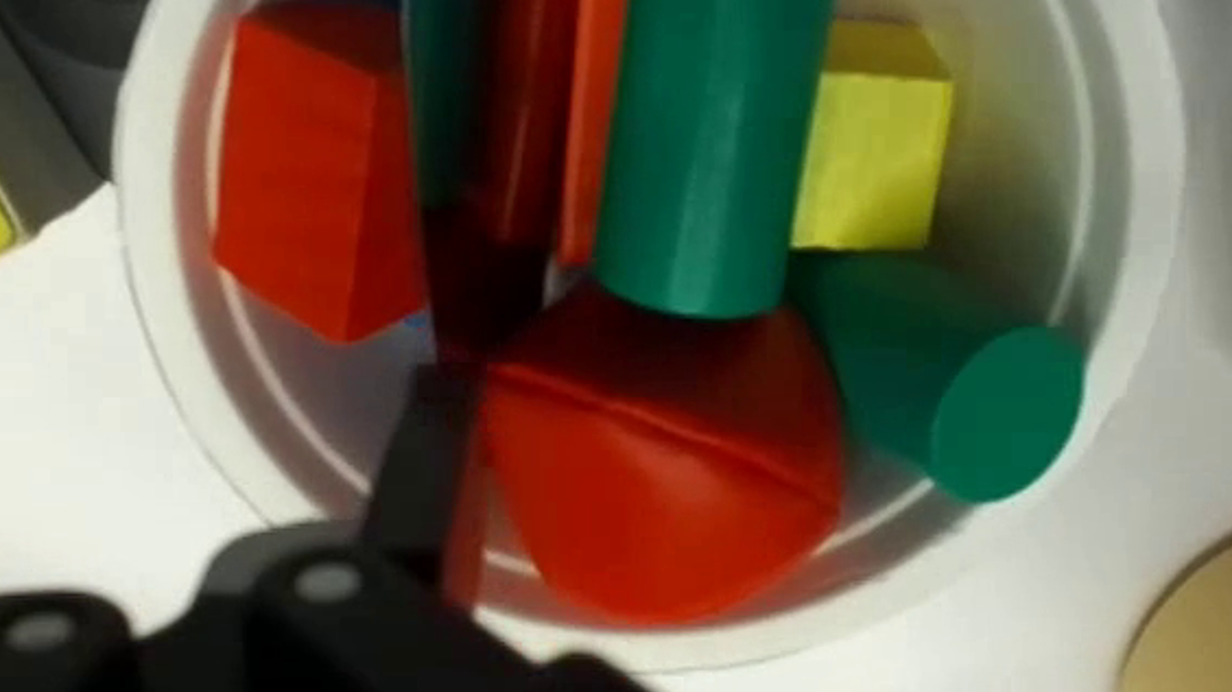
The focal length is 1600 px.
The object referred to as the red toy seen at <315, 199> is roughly 1.9 in long.
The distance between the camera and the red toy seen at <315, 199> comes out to 8.8 in.
